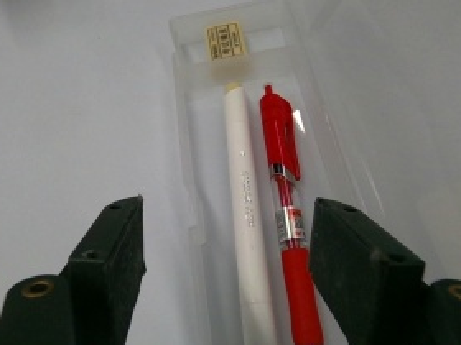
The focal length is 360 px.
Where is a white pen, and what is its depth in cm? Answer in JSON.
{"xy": [247, 204], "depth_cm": 16.2}
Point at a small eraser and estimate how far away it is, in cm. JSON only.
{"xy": [223, 40], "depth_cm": 20.9}
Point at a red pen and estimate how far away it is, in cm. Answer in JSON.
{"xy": [284, 188], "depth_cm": 16.6}
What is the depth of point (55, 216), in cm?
19.2
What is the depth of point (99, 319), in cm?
7.2
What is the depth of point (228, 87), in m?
0.20
